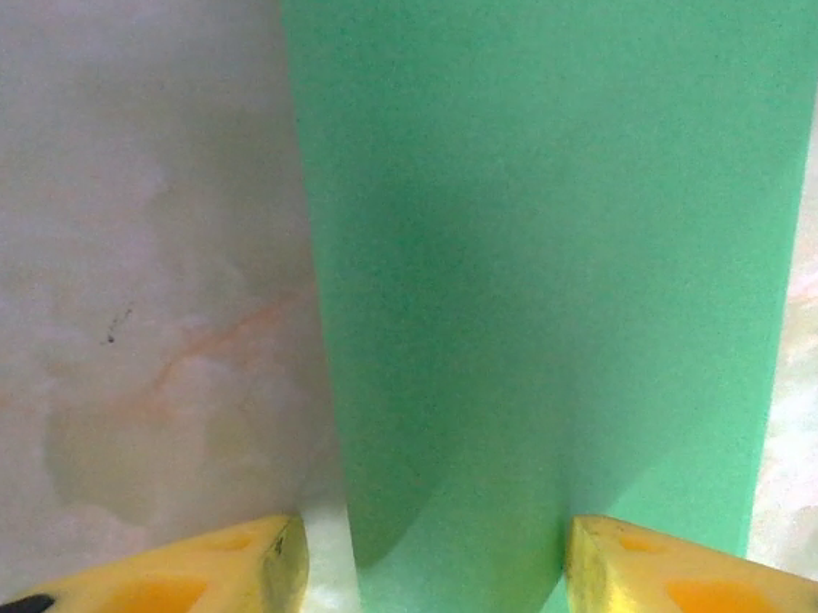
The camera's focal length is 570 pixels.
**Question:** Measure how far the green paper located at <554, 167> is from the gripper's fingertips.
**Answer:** Around 0.057 metres

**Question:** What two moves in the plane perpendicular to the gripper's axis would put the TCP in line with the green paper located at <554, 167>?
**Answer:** Right: 0.017 metres, up: 0.052 metres

